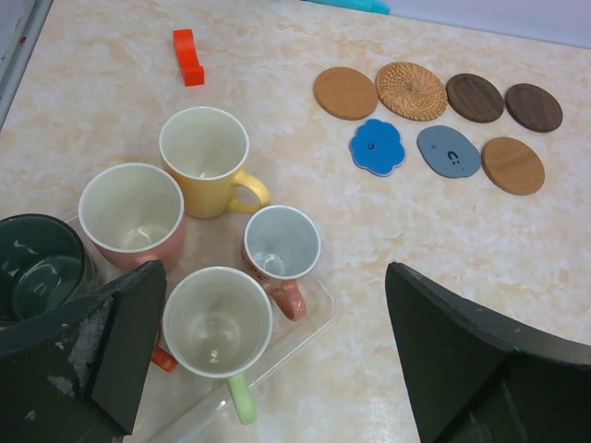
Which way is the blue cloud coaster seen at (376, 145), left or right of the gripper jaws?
Right, as far as I can tell.
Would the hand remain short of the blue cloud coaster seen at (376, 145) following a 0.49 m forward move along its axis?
Nope.
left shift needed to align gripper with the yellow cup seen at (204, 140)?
Yep.
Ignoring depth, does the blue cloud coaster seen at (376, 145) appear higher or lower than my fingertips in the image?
The blue cloud coaster seen at (376, 145) is higher in the image.
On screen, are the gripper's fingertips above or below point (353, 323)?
The gripper's fingertips appear above point (353, 323) in the frame.
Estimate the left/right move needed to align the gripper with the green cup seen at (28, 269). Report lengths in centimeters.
For the green cup seen at (28, 269): 22.8 cm left.
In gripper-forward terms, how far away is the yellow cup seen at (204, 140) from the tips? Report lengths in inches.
9.7 in along the approach axis.
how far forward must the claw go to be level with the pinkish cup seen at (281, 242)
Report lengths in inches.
The pinkish cup seen at (281, 242) is 6.4 in ahead.
